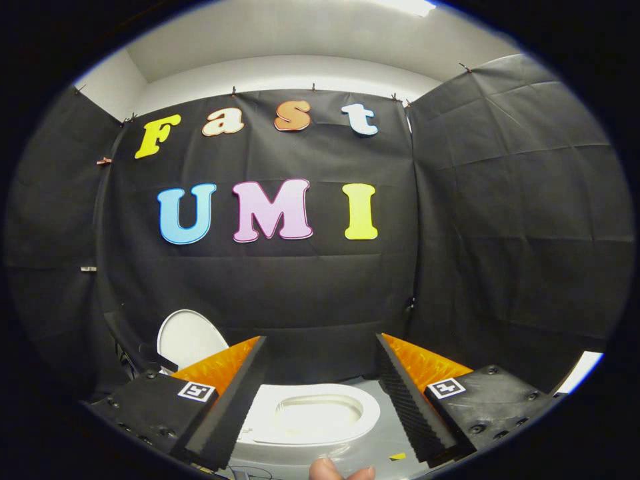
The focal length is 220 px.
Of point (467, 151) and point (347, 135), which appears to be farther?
point (347, 135)

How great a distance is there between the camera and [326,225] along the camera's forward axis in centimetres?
100.6

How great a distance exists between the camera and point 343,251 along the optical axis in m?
1.011

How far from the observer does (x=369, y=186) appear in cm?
104.6

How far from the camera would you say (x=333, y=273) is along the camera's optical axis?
3.284 feet

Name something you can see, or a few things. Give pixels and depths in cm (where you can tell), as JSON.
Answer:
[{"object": "lid", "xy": [188, 338]}, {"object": "grey floor", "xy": [381, 447]}, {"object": "black cloth wall", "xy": [291, 293], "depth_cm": 97.2}, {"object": "seat ring", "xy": [263, 427]}, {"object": "toilet", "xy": [308, 416]}]

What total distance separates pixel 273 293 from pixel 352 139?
1.011 metres

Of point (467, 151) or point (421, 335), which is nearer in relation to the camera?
point (467, 151)

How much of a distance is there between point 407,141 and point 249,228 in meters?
1.064

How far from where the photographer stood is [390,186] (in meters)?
1.062

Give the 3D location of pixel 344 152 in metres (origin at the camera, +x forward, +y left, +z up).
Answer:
(1.047, -0.127, 0.534)

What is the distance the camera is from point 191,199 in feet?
2.969

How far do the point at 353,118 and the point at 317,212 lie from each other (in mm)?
710

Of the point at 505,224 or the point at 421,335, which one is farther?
the point at 421,335

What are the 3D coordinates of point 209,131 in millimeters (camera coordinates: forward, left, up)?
(934, 626, 706)

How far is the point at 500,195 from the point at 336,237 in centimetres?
77.7

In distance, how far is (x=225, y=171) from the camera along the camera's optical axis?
945 mm

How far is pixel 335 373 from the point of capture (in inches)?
40.23
